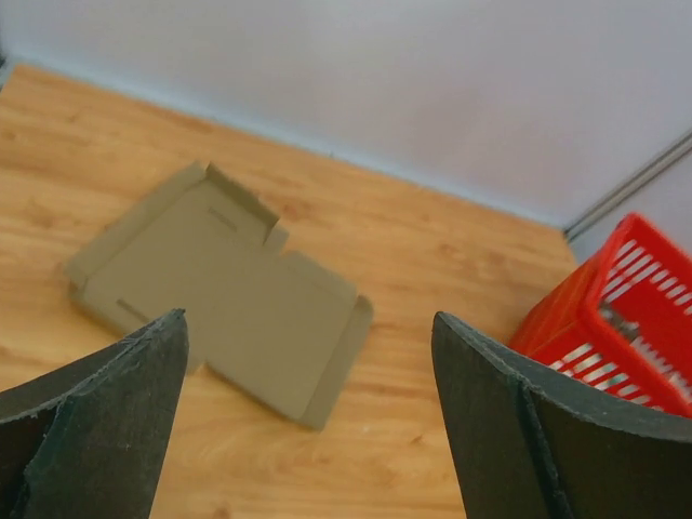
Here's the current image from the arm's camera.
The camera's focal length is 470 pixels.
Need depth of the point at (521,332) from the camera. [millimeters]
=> Roughly 769 mm.
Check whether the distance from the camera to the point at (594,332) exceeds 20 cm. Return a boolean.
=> True
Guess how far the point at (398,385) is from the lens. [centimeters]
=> Somewhere near 63.8 cm.
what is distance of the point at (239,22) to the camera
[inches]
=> Close to 26.7 in.
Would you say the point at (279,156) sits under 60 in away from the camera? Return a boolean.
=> True
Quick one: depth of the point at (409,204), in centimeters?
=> Approximately 88.9 cm.
